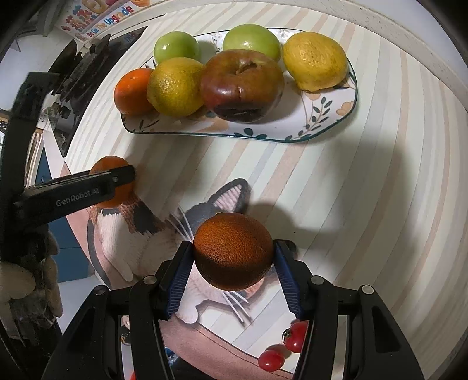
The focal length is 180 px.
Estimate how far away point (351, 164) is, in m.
0.133
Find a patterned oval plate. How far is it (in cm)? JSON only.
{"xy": [303, 115], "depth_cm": 13.9}
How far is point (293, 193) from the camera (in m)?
0.146
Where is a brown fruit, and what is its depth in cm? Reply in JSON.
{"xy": [233, 256], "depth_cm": 9.6}
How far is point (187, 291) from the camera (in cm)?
16.5
